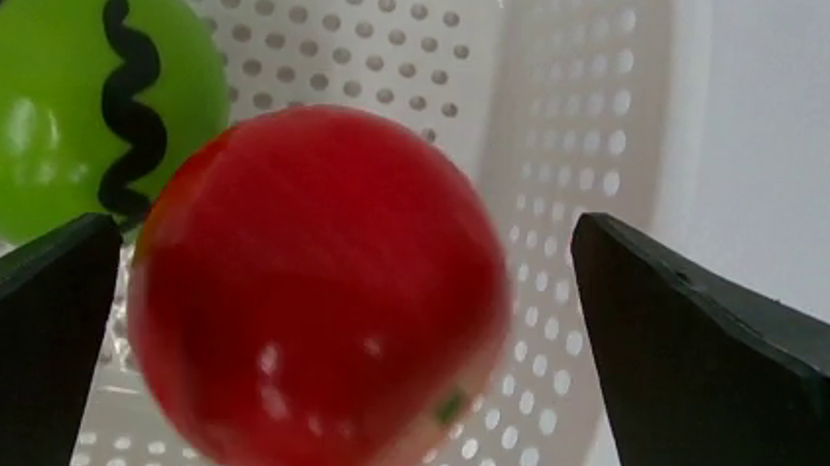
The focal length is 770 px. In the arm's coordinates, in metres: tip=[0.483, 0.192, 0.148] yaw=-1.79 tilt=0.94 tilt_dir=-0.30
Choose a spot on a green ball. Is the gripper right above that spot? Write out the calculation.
Green ball: pixel (59, 95)
Going straight down, the gripper lands at: (344, 228)
Offset right in the image ≈ -0.064 m
Offset up in the image ≈ 0.028 m
Image right, in the arm's axes = (cos(yaw), sin(yaw)) = (cos(-1.79), sin(-1.79)) = (-0.217, -0.976)
Image up, in the arm's axes = (-sin(yaw), cos(yaw)) = (0.976, -0.217)
Move = offset right × image right + offset up × image up = -0.064 × (-0.217, -0.976) + 0.028 × (0.976, -0.217) = (0.041, 0.056) m
Goal = tip + move = (0.483, 0.192) + (0.041, 0.056) = (0.524, 0.248) m
Length of the move = √(0.041² + 0.056²) = 0.069 m
Lined up (within 0.02 m)? 0.069 ≥ 0.02, so no
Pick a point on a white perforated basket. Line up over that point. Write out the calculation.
White perforated basket: pixel (620, 0)
Going straight down, the gripper lands at: (344, 228)
Offset right in the image ≈ 0.085 m
Offset up in the image ≈ 0.061 m
Image right, in the arm's axes = (cos(yaw), sin(yaw)) = (cos(-1.79), sin(-1.79)) = (-0.217, -0.976)
Image up, in the arm's axes = (-sin(yaw), cos(yaw)) = (0.976, -0.217)
Move = offset right × image right + offset up × image up = 0.085 × (-0.217, -0.976) + 0.061 × (0.976, -0.217) = (0.041, -0.096) m
Goal = tip + move = (0.483, 0.192) + (0.041, -0.096) = (0.524, 0.096) m
Length of the move = √(0.041² + (-0.096)²) = 0.104 m
Lined up already (within 0.02 m)? 0.104 ≥ 0.02, so no
